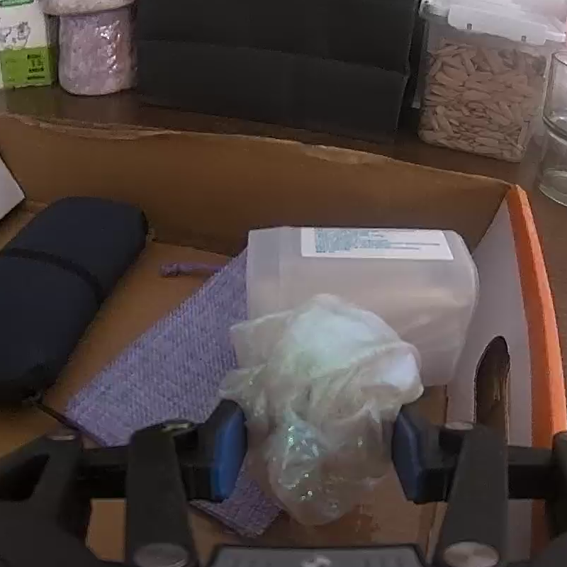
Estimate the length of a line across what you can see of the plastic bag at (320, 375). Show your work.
True size: about 5.0 cm
Opposite edges: (293, 310), (369, 492)
Size in the image = sqrt((369 - 293)^2 + (492 - 310)^2) = 197 px
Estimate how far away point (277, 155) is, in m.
0.26
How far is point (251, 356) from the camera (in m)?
0.13
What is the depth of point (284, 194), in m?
0.27
